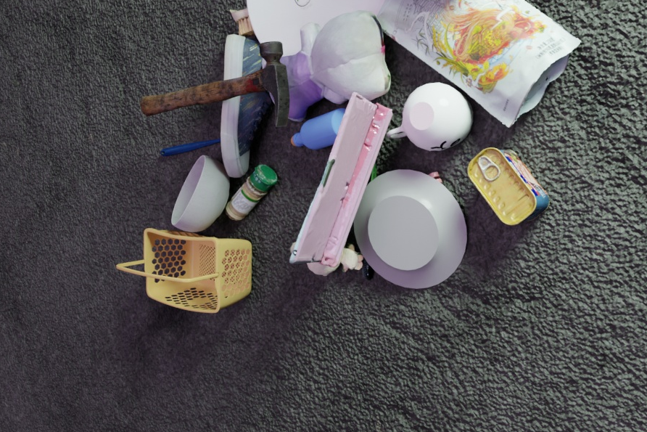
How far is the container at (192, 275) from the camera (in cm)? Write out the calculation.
Edges: (116, 265), (252, 282)
Physical span ~ 23.0 cm
Span in pixels = sqrt((252 - 116)**2 + (282 - 265)**2) = 137 px
Focal length ~ 670 px
Depth = focal length * physical span / span in pixels = 670 * 23.0 / 137 = 112.5 cm
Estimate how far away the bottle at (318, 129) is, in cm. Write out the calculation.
Edges: (291, 140), (341, 122)
Physical span ~ 8.1 cm
Span in pixels = sqrt((341 - 291)**2 + (140 - 122)**2) = 53 px
Depth = focal length * physical span / span in pixels = 670 * 8.1 / 53 = 102.4 cm
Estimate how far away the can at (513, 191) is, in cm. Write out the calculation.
Edges: (481, 150), (533, 218)
Physical span ~ 10.7 cm
Span in pixels = sqrt((533 - 481)**2 + (218 - 150)**2) = 86 px
Depth = focal length * physical span / span in pixels = 670 * 10.7 / 86 = 83.4 cm
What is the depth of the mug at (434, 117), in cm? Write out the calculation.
Edges: (454, 87), (419, 147)
Physical span ~ 9.4 cm
Span in pixels = sqrt((454 - 419)**2 + (147 - 87)**2) = 69 px
Depth = focal length * physical span / span in pixels = 670 * 9.4 / 69 = 91.3 cm
